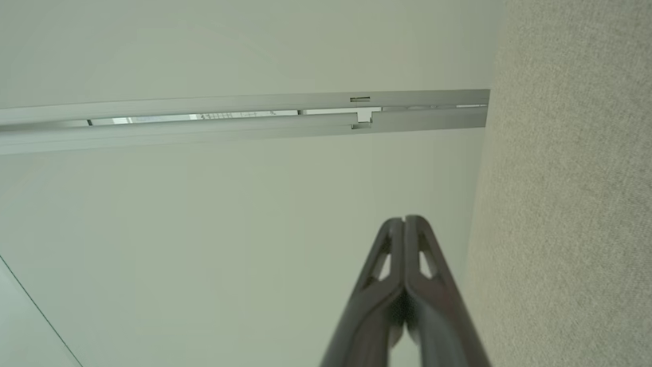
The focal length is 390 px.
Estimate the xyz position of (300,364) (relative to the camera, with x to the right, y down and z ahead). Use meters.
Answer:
(-0.063, 0.449, 0.977)

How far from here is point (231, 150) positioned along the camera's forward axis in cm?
70.0

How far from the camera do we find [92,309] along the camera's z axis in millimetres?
907

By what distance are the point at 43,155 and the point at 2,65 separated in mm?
151

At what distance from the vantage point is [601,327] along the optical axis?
0.635ft

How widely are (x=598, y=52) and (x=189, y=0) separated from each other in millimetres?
556

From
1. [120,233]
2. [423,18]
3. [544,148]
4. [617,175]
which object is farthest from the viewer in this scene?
[120,233]

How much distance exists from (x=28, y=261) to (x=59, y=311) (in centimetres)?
13.9

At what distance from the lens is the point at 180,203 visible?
0.762 metres

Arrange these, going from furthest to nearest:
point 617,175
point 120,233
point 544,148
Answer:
point 120,233
point 544,148
point 617,175

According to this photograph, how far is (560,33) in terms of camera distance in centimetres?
22.4

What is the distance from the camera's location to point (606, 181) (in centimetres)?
18.5

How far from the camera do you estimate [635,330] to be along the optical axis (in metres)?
0.168

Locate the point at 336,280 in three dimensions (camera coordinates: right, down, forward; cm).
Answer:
(2.4, 20.8, 83.7)

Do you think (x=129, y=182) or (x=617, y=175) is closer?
(x=617, y=175)

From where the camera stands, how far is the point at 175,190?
749 mm

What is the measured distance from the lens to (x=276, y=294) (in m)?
0.863

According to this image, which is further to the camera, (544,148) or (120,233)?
(120,233)

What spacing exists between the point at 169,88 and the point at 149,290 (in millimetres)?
449

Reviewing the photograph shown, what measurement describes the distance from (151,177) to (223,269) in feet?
0.754

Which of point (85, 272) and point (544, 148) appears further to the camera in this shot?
point (85, 272)

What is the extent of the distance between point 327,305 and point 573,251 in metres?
0.711

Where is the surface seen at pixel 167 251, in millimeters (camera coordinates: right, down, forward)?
(-306, 135, 820)
